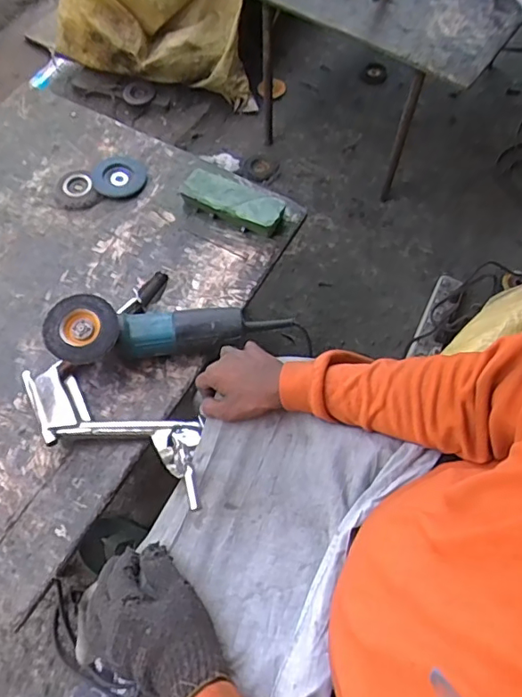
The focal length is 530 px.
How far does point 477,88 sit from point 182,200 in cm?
112.2

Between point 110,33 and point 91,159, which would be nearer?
point 91,159

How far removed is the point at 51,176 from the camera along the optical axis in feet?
3.183

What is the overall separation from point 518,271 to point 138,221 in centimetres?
92.2

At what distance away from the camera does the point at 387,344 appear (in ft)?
4.153

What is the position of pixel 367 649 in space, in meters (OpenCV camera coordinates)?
(0.076, 0.215, 0.376)

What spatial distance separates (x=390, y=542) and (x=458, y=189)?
1279 mm

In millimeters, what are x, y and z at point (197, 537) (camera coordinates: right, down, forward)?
(-71, 210, 585)

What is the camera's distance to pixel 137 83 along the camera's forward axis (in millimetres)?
1513

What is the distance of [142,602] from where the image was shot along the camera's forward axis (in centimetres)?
51.1

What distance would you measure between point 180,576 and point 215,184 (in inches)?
25.50

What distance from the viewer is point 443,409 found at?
0.530m

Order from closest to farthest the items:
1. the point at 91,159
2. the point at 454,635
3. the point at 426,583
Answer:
the point at 454,635, the point at 426,583, the point at 91,159

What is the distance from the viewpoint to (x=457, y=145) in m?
1.560

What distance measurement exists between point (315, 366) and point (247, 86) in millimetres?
1243

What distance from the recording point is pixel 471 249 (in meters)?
1.355

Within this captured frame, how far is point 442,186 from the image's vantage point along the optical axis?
1483 mm

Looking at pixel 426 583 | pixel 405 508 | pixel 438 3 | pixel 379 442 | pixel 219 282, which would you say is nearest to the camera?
pixel 426 583

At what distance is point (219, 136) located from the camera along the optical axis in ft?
5.057

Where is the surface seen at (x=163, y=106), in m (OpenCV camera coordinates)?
(-0.286, -0.710, 1.542)

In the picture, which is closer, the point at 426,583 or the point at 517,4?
the point at 426,583

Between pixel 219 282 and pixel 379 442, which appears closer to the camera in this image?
pixel 379 442

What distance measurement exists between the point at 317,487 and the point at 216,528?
0.400ft
